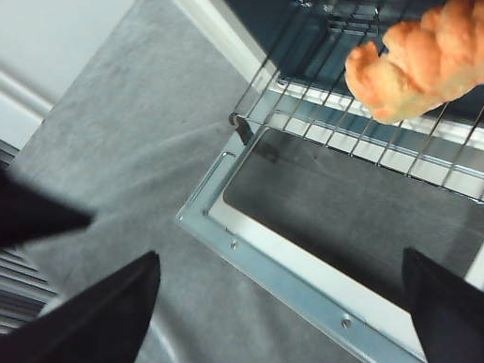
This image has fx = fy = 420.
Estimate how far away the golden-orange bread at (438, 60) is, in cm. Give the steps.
True size ≈ 5.3 cm
Edges: (420, 20), (456, 97)
Size in the image = √((456 − 420)² + (97 − 20)²) = 85 px
Depth = focal length × true size / size in the image = 420 × 5.3 / 85 = 26.2 cm
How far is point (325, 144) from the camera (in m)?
0.382
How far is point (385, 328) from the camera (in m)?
0.272
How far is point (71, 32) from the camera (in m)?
1.406
